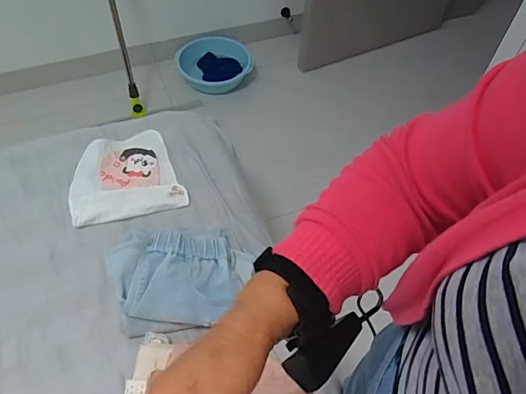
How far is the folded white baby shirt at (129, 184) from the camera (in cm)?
93.6
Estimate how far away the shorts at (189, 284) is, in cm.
78.7
